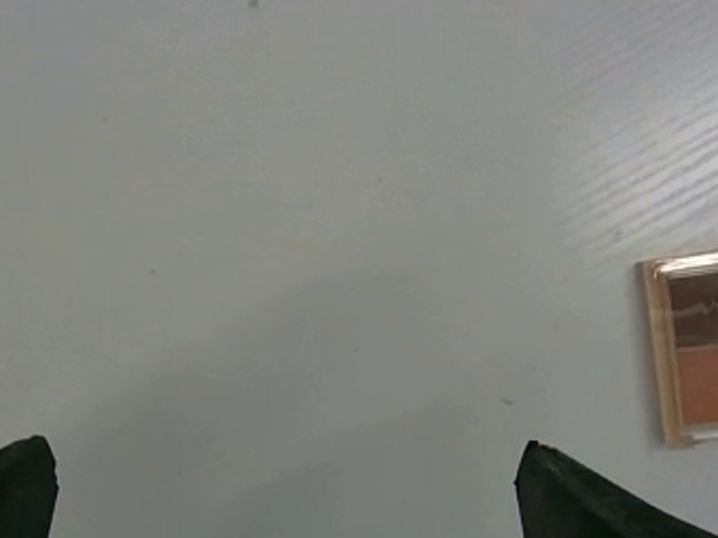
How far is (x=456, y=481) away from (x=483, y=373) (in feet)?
0.140

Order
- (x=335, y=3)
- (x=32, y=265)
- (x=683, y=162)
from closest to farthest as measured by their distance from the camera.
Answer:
(x=683, y=162)
(x=335, y=3)
(x=32, y=265)

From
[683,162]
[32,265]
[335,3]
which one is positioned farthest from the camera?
[32,265]

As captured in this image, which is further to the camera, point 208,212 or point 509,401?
point 208,212

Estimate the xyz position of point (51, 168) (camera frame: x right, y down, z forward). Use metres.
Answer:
(-0.126, -0.041, 0.340)

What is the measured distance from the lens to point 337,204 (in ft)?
1.045

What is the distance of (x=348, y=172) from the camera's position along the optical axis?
318 mm

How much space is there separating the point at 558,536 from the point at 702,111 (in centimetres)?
21.5

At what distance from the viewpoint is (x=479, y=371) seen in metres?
0.309

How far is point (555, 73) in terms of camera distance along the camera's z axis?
304mm

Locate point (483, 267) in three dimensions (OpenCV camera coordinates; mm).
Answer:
(46, 0, 309)

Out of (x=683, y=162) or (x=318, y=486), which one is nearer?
(x=683, y=162)

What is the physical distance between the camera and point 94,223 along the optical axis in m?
0.337

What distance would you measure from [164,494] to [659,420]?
0.195 meters

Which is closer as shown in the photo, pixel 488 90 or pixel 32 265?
pixel 488 90

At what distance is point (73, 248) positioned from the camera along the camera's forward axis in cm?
33.9

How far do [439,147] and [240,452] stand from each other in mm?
141

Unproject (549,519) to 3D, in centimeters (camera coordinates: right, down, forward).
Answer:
(3.0, 3.9, 12.8)

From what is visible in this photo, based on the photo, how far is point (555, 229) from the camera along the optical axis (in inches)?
11.97

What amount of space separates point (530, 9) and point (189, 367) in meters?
0.185

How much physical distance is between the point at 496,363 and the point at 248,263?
0.336ft

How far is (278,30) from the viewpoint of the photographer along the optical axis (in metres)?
0.322

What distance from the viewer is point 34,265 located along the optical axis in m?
0.342
